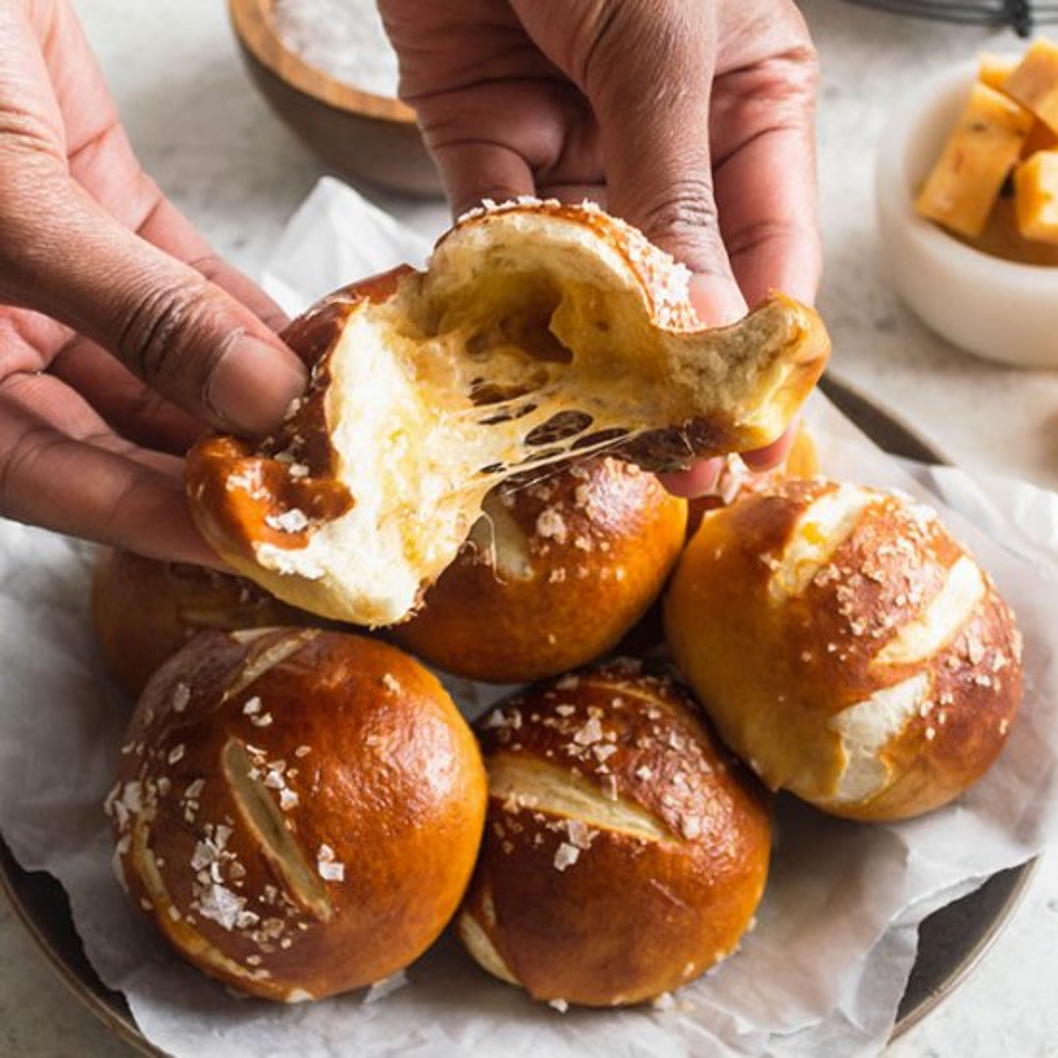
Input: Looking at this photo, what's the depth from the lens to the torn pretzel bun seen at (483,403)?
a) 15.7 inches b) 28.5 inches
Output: a)
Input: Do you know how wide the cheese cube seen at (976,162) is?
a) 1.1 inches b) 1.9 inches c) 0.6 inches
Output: c)
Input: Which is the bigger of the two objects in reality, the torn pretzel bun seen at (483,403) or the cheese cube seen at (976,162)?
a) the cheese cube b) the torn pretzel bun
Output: b)
